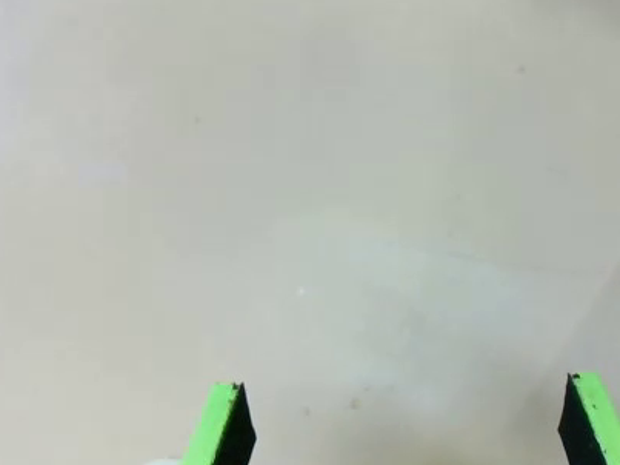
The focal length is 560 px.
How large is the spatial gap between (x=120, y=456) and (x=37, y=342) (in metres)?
0.097

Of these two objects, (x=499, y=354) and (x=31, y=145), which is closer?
(x=499, y=354)

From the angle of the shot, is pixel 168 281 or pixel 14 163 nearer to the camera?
pixel 168 281

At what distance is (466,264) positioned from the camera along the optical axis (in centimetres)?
28.5

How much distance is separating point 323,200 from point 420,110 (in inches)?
2.98

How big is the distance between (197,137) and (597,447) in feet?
0.970

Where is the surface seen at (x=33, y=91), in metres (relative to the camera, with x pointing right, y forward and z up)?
(-0.219, 0.393, 0.110)

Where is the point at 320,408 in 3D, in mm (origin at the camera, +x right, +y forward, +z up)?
(5, 288, -93)

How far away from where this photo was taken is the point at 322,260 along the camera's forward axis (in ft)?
1.001

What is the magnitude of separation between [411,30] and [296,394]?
0.223 meters

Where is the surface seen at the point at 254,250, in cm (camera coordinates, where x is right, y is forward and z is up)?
(-3.2, 31.7, -1.0)

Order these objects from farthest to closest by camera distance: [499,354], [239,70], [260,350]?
[239,70] > [260,350] > [499,354]

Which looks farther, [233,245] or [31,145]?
[31,145]

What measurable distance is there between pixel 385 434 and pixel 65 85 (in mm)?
328

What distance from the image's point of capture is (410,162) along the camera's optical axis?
0.305m

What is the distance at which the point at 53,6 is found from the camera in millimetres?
411

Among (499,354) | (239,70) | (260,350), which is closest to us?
(499,354)

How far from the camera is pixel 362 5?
0.335 metres

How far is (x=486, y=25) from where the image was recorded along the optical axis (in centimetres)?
31.2

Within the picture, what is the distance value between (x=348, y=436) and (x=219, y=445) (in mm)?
185

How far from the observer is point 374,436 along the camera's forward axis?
27.7 cm

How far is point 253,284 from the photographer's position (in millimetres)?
312

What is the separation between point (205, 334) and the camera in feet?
1.027
